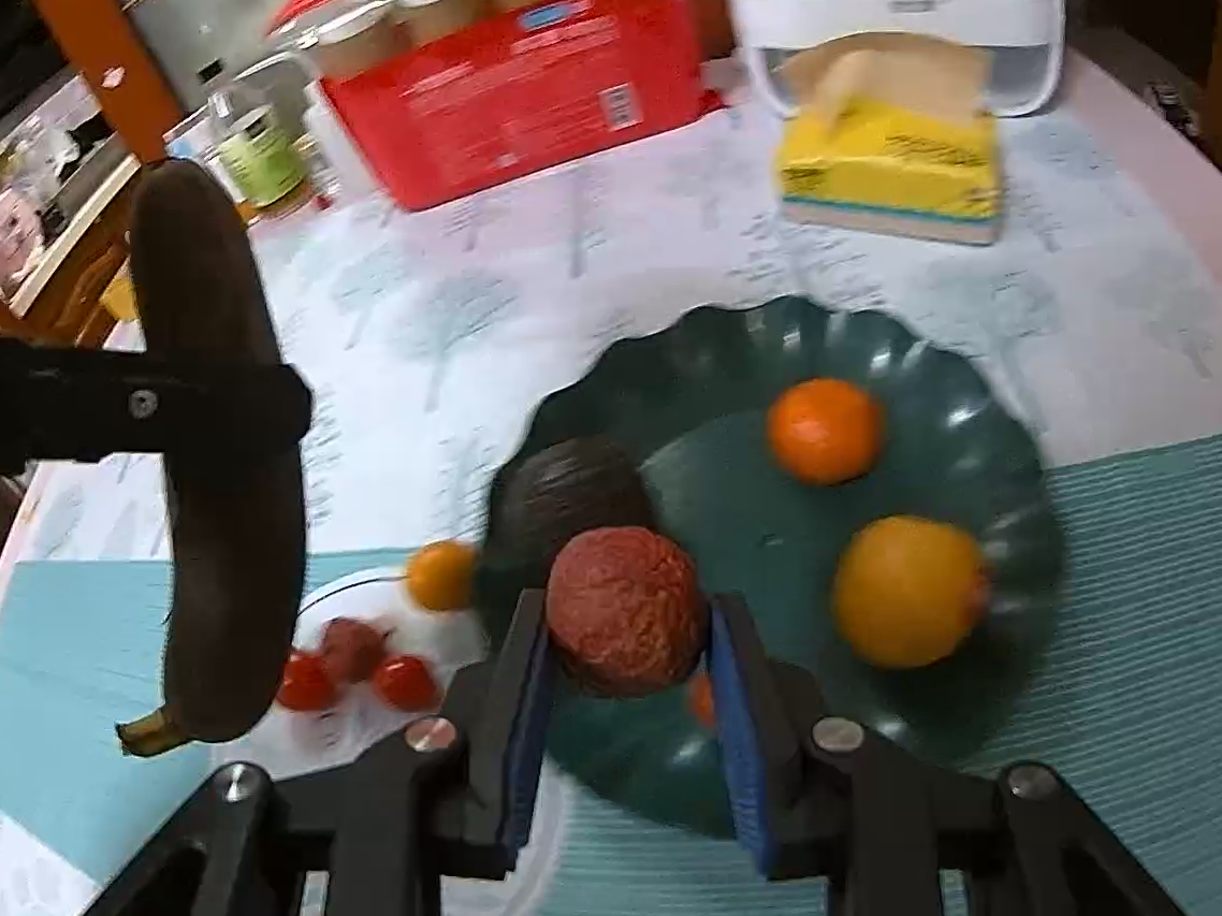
Q1. Cutting away the image from the bottom up, is the big orange located at <822, 429> gone before the reddish fruit located at <404, 681>?
A1. no

Q2. If the camera were centred on the reddish fruit located at <404, 681> and should pan to centre the big orange located at <822, 429>, which pan direction would be an error, left or right?
A2. left

Q3. Which image half, right or left, should the arm drop a lid in so it is on the other side from the big orange located at <822, 429>?
A3. left

Q4. Which way should the reddish fruit located at <404, 681> slide to reach the nearer side edge of the photo, right or left?
A4. left

